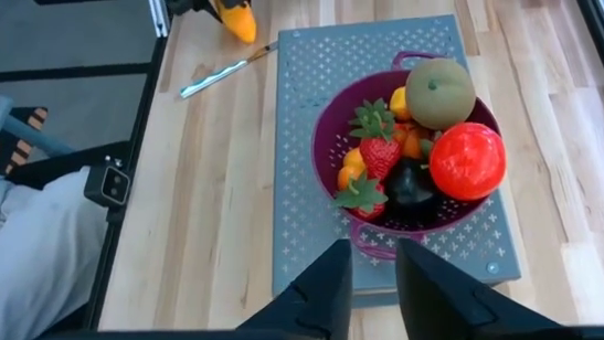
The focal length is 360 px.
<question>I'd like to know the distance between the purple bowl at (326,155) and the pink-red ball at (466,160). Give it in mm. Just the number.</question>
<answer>120</answer>
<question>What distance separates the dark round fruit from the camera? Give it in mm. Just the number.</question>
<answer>278</answer>
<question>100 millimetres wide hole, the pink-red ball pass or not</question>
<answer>yes</answer>
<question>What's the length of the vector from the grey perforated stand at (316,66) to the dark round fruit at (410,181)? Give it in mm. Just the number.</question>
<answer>211</answer>
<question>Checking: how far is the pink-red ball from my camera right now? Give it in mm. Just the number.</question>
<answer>244</answer>
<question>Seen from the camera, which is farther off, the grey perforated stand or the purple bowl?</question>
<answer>grey perforated stand</answer>
